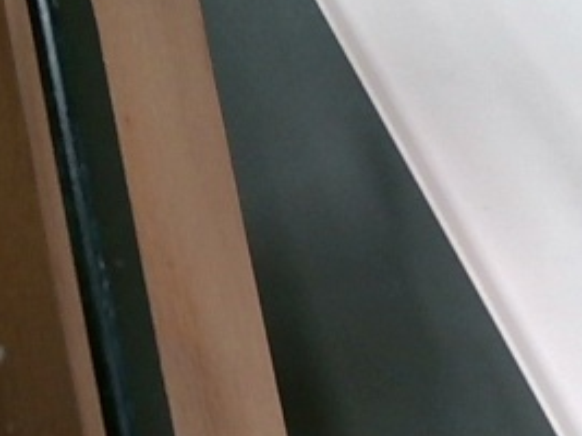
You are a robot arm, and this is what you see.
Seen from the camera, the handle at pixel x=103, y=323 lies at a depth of 14 centimeters.
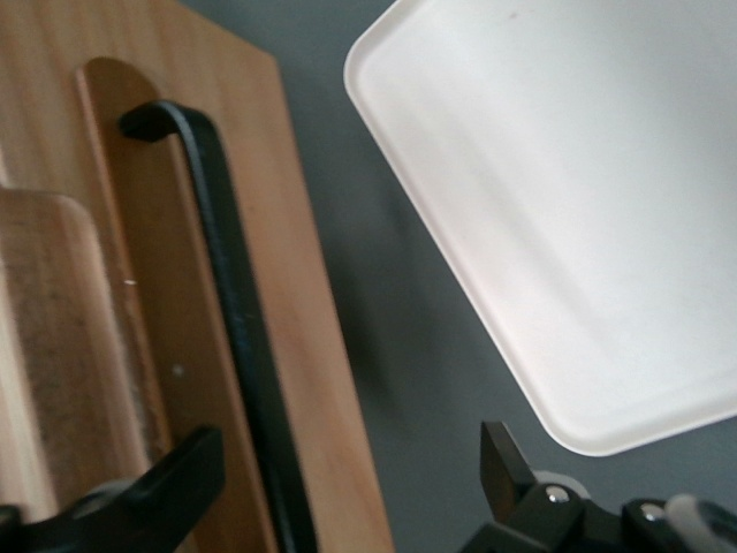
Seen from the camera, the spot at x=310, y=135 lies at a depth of 41 centimeters.
